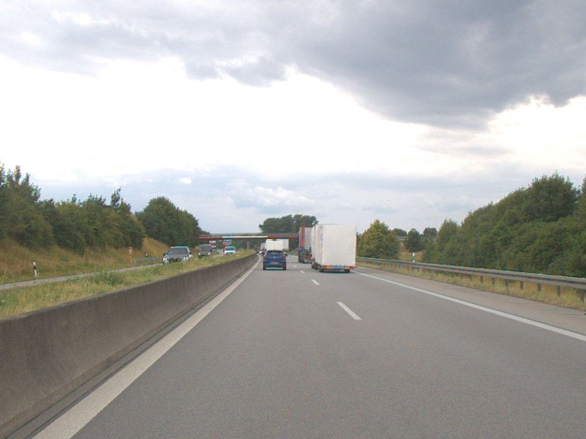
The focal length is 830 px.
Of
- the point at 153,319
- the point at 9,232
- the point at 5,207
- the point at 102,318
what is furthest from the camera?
the point at 9,232

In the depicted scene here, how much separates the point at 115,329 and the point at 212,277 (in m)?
17.5

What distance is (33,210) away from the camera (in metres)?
73.8

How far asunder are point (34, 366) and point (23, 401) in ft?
2.80

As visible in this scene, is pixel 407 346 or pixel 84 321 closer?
pixel 84 321

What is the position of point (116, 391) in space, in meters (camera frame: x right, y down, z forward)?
(-1.86, 1.73, 8.67)

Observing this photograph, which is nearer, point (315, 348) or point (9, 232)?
point (315, 348)

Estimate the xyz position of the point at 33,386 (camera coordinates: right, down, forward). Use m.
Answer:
(-2.40, 1.47, 7.63)

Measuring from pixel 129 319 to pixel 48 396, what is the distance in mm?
5126

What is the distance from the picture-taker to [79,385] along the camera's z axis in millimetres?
8920

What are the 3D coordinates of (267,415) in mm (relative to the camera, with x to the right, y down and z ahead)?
(-230, 1702, 7487)

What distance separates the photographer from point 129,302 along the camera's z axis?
43.5ft

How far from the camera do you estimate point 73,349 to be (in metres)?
9.42

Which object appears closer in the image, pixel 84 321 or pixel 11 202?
pixel 84 321

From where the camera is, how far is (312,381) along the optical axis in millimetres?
9338

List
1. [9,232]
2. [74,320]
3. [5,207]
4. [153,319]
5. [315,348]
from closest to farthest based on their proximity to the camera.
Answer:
[74,320] < [315,348] < [153,319] < [5,207] < [9,232]

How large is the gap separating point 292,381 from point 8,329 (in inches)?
131

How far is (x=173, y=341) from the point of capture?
532 inches

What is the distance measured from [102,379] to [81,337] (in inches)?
27.6

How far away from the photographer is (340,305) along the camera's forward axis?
22.5 meters

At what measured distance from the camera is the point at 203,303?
883 inches

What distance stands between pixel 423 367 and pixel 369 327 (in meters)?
5.29

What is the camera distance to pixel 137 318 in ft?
45.0
